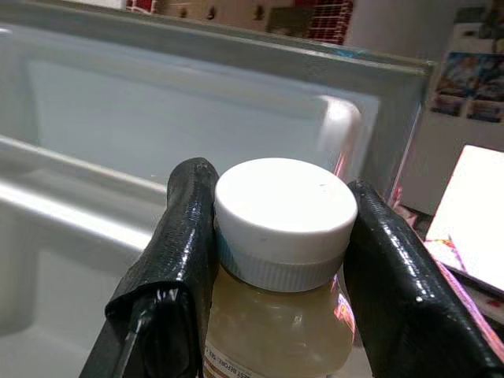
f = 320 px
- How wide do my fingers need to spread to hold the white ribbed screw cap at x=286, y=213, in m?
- My estimate is 0.031 m.
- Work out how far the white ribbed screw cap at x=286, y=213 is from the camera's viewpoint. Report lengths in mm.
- The depth is 71 mm.
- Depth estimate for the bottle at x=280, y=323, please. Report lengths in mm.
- Estimated at 79 mm.
